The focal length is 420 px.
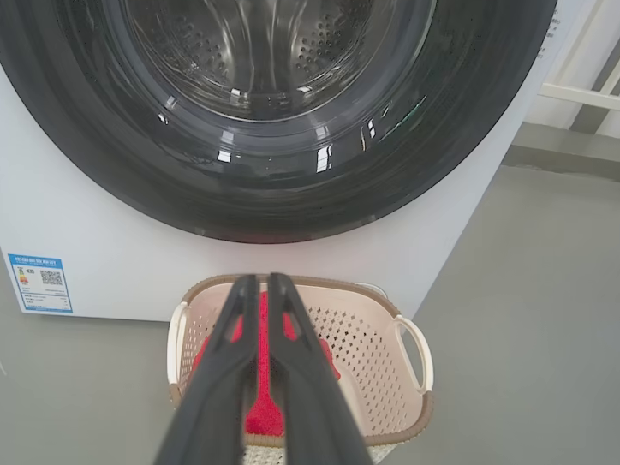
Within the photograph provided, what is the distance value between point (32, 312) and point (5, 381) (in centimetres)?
11.2

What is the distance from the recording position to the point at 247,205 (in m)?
0.48

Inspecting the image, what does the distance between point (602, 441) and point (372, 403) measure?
448mm

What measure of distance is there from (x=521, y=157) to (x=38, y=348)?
61.98 inches

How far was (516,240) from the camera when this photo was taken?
1.18m

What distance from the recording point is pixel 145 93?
40.9 centimetres

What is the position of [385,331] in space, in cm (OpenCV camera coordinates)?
(10.9, 14.3, 60.4)

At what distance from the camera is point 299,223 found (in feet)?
1.61

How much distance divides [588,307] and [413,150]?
0.84 metres

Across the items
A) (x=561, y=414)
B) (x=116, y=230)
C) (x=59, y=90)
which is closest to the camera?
(x=59, y=90)

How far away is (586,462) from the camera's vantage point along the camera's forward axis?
0.68 m

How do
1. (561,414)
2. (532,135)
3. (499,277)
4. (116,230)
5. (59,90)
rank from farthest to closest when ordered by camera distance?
(532,135)
(499,277)
(561,414)
(116,230)
(59,90)

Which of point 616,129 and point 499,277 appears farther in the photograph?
point 616,129

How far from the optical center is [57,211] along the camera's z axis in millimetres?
476

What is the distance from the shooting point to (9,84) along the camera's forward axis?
37.1 cm

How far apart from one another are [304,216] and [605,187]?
1575mm

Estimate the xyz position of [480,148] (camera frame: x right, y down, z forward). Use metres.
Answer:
(0.194, -0.096, 0.494)

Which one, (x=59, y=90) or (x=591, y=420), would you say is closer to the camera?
(x=59, y=90)

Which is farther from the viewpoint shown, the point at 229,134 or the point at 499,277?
the point at 499,277

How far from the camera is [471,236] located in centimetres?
112.7

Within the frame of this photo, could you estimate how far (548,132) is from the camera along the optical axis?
1611mm

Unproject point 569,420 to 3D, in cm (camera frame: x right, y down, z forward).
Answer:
(44.9, 32.8, 73.9)

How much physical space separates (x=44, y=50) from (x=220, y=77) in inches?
6.84
